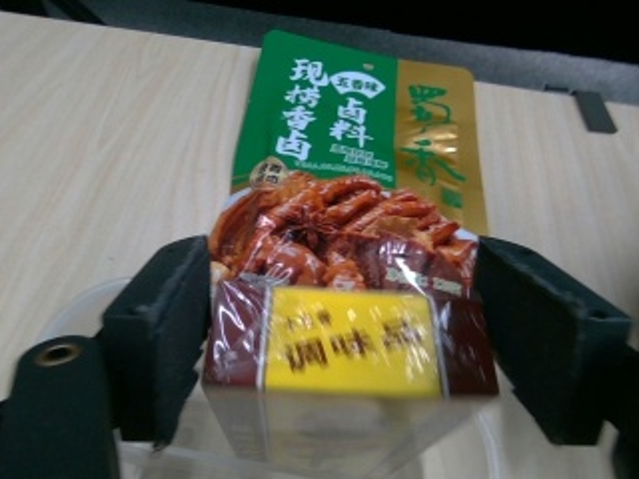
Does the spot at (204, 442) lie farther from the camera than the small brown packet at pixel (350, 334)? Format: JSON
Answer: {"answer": true}
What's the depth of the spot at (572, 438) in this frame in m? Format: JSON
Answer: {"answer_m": 0.073}
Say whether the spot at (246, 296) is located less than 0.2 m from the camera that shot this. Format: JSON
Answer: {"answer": true}
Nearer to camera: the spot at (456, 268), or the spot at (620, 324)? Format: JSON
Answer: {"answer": "spot at (620, 324)"}
